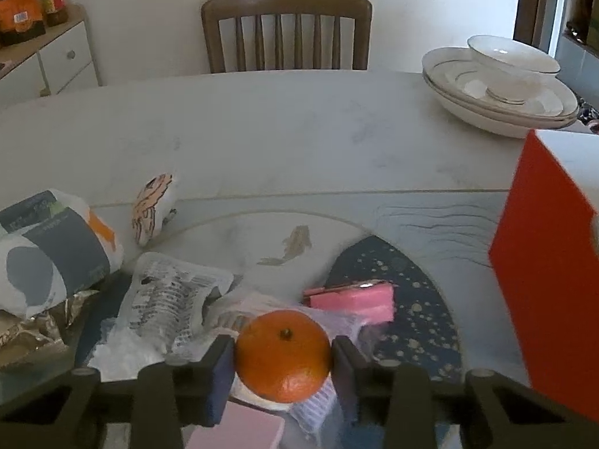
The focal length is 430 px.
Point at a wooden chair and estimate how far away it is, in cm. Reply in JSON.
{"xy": [287, 2], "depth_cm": 90.8}
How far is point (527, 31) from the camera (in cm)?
223.5
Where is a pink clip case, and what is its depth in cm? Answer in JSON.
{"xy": [355, 297], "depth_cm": 23.4}
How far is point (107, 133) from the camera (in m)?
0.424
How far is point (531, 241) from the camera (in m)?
0.221
